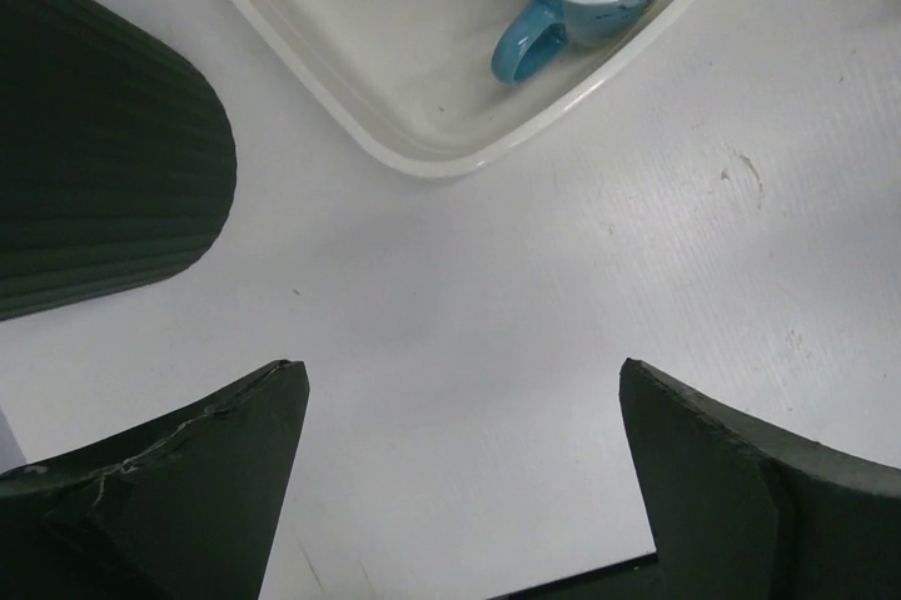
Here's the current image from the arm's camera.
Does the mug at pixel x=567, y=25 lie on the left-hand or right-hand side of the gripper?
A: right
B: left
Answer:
A
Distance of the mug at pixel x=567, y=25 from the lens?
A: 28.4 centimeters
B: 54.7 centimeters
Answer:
A
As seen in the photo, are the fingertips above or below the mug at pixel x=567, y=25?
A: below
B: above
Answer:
A
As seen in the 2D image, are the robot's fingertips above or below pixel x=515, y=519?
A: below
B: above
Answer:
B
